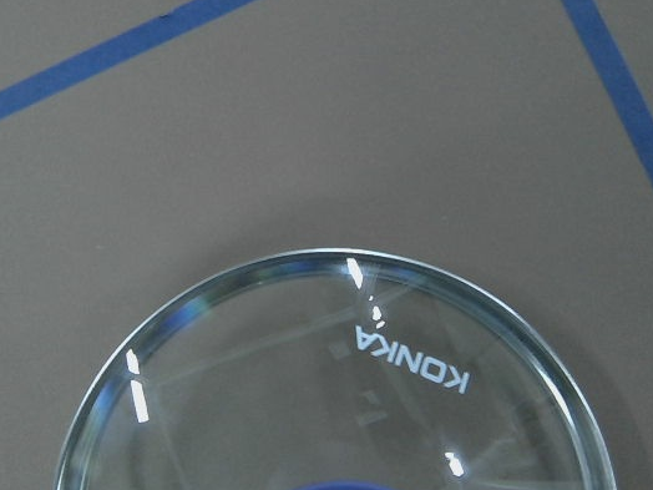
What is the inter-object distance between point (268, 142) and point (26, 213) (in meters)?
0.09

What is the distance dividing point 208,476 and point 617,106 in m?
0.19

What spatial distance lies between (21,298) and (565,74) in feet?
0.70

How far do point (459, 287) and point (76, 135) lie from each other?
14.9cm

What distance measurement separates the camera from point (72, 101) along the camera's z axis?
0.698 ft

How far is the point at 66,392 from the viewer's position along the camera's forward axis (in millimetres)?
206

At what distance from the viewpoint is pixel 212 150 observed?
21.1cm

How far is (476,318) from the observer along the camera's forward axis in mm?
200

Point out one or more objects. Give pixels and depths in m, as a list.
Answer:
- lid [310,403]: 0.202 m

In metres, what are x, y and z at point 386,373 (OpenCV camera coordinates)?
(0.021, 0.044, 0.200)

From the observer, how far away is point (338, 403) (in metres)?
0.20

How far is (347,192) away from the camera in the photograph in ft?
0.69

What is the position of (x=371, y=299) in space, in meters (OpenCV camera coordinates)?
(0.016, 0.019, 0.202)

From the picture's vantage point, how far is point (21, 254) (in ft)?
0.69

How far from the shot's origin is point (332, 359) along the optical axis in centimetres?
20.2
